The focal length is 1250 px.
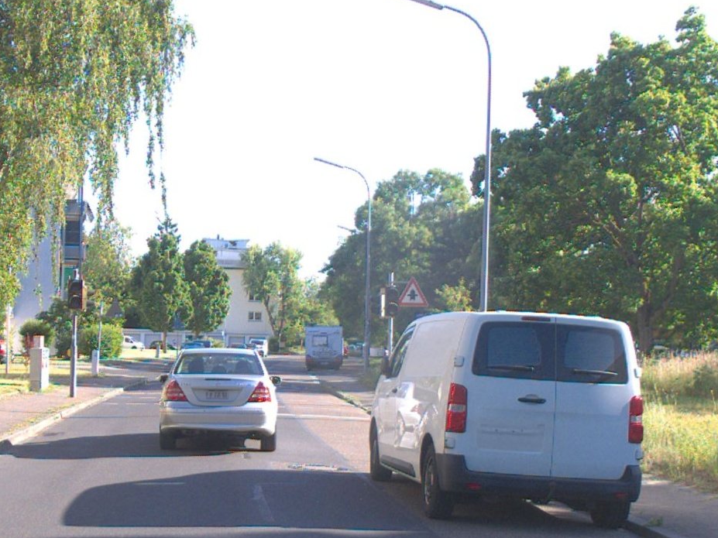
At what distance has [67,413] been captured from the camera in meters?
25.8

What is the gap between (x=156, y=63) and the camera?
28483 millimetres

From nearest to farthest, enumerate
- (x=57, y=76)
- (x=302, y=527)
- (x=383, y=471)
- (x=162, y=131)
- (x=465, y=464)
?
(x=302, y=527) → (x=465, y=464) → (x=383, y=471) → (x=57, y=76) → (x=162, y=131)

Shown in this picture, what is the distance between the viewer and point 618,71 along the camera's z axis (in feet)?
156

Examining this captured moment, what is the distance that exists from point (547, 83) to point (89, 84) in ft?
77.6

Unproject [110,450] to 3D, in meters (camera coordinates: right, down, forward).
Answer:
(-3.56, 2.48, 17.60)

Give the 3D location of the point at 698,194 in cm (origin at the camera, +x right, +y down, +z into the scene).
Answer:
(1218, -254, 4711)

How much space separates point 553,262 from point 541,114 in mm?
5757

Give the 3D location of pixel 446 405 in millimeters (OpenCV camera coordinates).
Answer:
(788, 1177, 11421)

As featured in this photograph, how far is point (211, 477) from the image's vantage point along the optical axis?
1414cm

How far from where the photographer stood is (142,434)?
20.7 m

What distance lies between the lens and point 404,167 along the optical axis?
259 feet

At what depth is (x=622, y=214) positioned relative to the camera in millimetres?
49780

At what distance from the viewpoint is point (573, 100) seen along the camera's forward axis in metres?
48.9

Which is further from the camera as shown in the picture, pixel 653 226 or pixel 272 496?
pixel 653 226

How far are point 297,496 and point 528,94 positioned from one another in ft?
128

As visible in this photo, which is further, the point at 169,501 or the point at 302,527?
the point at 169,501

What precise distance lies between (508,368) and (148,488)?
411 cm

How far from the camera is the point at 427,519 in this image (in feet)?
37.4

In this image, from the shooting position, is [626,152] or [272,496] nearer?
[272,496]

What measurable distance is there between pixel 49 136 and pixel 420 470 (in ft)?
56.9

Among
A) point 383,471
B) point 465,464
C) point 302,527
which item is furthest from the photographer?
point 383,471

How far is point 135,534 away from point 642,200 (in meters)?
40.7
